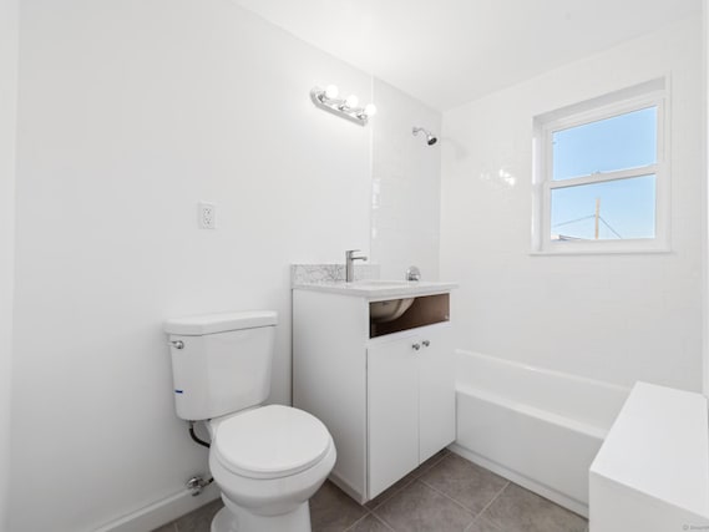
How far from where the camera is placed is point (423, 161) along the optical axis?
2.51 metres

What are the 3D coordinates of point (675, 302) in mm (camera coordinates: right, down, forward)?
(1639, 184, 1683)

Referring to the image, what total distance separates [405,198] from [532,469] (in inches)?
68.5

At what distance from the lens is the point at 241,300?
61.6 inches

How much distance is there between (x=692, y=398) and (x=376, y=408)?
1058 mm

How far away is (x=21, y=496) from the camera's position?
1059 mm

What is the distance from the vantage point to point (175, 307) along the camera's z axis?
137cm

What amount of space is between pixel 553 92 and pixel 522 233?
90 cm

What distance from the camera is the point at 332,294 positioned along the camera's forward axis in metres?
1.52

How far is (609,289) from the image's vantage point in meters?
1.88

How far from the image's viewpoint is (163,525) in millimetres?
1327

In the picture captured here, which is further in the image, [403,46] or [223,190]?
[403,46]

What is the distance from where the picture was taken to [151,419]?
132 centimetres

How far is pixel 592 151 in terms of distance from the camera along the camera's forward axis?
6.85 ft

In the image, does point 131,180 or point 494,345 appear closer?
point 131,180

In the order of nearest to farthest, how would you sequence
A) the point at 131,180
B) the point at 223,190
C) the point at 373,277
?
the point at 131,180 → the point at 223,190 → the point at 373,277

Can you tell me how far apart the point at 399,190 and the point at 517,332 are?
4.18 ft

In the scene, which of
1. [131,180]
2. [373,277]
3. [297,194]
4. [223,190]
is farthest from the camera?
[373,277]

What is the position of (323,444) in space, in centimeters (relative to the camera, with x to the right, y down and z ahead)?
(-10, 59, 107)

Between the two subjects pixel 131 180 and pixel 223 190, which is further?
pixel 223 190

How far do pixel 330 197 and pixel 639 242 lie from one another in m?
1.79

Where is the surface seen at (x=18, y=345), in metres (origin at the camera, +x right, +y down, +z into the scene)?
(-1.09, 0.26, 1.05)

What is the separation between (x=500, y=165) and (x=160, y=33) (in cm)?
211
